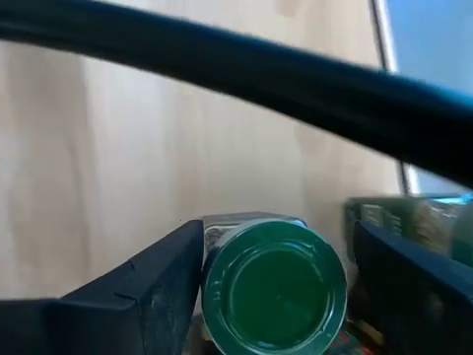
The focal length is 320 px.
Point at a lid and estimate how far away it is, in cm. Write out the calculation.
Pixel: (274, 285)
Edge pixels: (204, 286), (346, 286)
Span in the image = 346 - 204 = 142 px
Physical span ≈ 4.2 cm
Distance = focal length * physical span / span in the image = 320 * 4.2 / 142 = 9.5 cm
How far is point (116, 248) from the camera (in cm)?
18.7
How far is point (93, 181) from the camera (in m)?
0.229
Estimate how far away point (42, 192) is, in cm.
22.3
